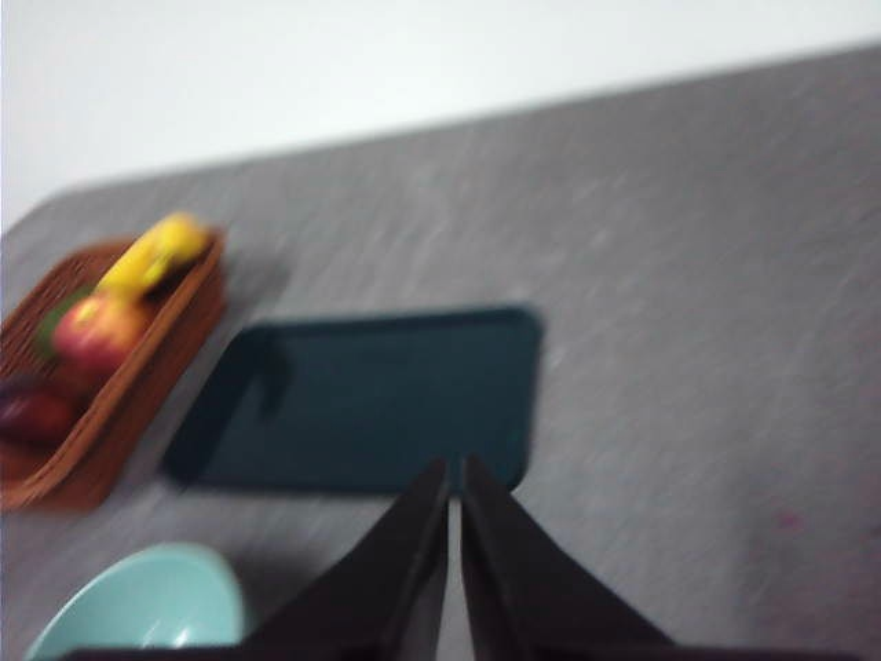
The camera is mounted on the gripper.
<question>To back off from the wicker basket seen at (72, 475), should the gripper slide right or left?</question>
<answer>right</answer>
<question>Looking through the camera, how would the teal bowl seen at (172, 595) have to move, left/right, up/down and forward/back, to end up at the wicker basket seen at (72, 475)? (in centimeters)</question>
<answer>left by 9.8 centimeters, up by 4.9 centimeters and forward by 7.0 centimeters</answer>
